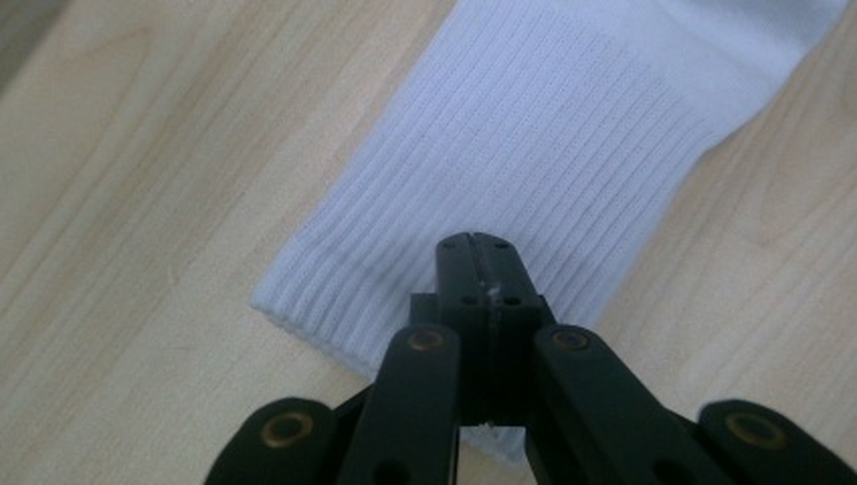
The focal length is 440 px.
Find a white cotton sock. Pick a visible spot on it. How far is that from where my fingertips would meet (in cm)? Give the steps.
Where the fingertips would meet: pixel (466, 271), depth ≈ 11.4 cm
White cotton sock: pixel (566, 142), depth ≈ 11.7 cm
Forward = object depth - fingertip depth = 11.7 - 11.4 = 0.3 cm
Right of the fingertips ≈ 2.7 cm
Down from the fingertips ≈ -3.4 cm
Distance = √(forward² + right² + down²) = √(0.3² + 2.7² + (-3.4)²) = 4.4 cm
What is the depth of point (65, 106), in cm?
11.5
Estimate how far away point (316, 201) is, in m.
0.116
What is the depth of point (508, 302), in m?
0.068
